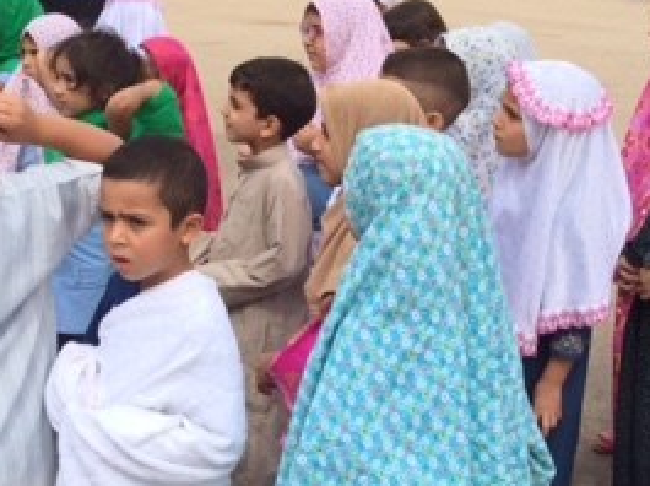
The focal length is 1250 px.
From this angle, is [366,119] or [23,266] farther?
[366,119]

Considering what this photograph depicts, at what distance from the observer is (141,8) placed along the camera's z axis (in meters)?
4.51

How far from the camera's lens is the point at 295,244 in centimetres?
307

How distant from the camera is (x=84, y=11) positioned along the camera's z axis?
5.04 metres

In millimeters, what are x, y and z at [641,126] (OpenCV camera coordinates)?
(933, -348, 3778)

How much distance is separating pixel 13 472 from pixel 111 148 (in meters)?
0.66

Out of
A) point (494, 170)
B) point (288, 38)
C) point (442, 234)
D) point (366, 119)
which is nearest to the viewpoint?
point (442, 234)

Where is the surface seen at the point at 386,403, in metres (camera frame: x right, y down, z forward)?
(0.10, 0.26, 2.09)

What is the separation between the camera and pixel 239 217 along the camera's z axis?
3.11 meters

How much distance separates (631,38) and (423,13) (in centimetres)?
863

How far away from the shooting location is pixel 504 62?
11.4ft

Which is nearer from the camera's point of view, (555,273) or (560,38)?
(555,273)

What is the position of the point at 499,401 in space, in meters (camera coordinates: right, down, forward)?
(0.29, 0.26, 2.15)

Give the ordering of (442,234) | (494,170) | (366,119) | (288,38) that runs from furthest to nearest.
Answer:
1. (288,38)
2. (494,170)
3. (366,119)
4. (442,234)

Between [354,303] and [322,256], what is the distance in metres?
0.67

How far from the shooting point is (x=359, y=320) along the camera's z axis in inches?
81.8

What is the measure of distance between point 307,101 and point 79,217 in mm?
1010

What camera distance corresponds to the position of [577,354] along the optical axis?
295 cm

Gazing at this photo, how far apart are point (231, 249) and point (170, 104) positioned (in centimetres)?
58

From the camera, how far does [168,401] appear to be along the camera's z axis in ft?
7.15

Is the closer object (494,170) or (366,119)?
(366,119)

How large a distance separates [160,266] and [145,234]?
2.8 inches

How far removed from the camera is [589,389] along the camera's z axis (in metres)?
4.69
